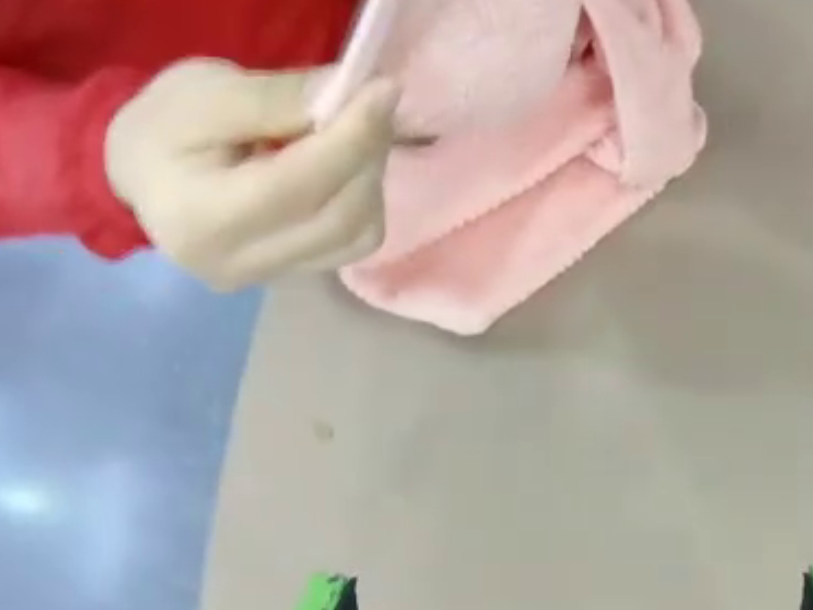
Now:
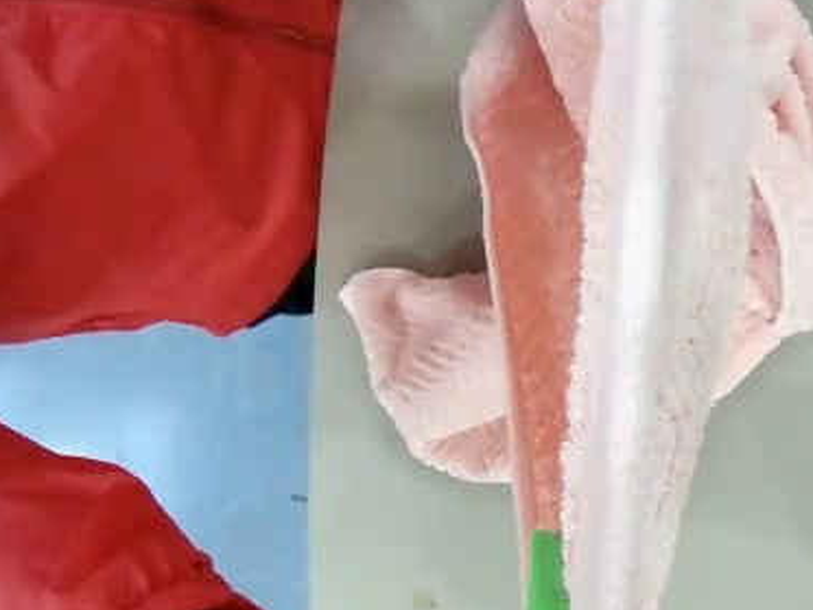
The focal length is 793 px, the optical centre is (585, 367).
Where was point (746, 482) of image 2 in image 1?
[602, 323]
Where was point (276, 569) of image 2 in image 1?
hidden
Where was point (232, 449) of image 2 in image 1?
[196, 457]
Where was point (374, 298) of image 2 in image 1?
hidden
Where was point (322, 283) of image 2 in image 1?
hidden
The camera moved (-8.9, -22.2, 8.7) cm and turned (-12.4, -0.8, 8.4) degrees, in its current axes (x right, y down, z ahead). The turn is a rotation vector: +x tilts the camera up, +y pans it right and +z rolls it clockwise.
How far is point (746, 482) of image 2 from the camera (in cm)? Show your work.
In image 1: (602, 323)
Lens distortion: small
Without the rotation = (602, 323) rotated by (12.4, 0.8, -8.4) degrees = (594, 144)
Disparity in y = 144 − 482 = -338 px
Pixels from centre = 144 − 367 = -223 px
Depth = (focal length × move down − pixels from centre × move ahead) / disparity = (793 × (-22.2) − (-223) × 8.7) / (-338) = (-17604.6 − (-1940.1)) / (-338) = -15664.5 / (-338) = 46.3 cm
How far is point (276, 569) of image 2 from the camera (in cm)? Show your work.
In image 1: hidden, so can't triangulate
Depth by eye ≈ 172.1 cm
